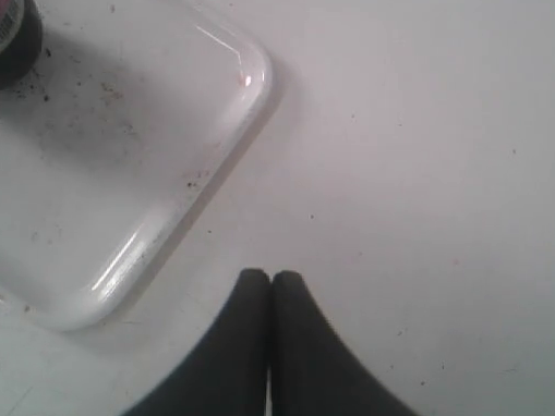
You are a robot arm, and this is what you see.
Input: Which one is closer up, the point at 137,134 or the point at 284,342?
Output: Closer: the point at 284,342
Input: How much distance lies between the point at 376,408 and the point at 11,113, point to point (inches)?
Output: roughly 10.7 inches
Input: Could you tell me how far apart the point at 137,134 and the point at 274,107 really are (inches)?
Output: Around 3.1 inches, point to point.
Input: Tell me how much more distant the point at 11,113 is than the point at 376,408. In inches, please.
Output: Roughly 8.3 inches farther from the camera.
Input: Find the distance between the point at 3,266 and the point at 371,193. In inches, please.
Output: Straight line: 7.8 inches.
